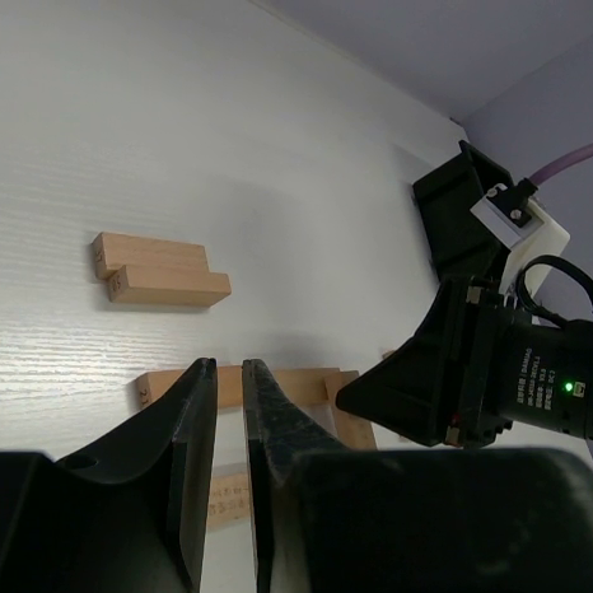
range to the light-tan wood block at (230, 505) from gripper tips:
16.2 cm
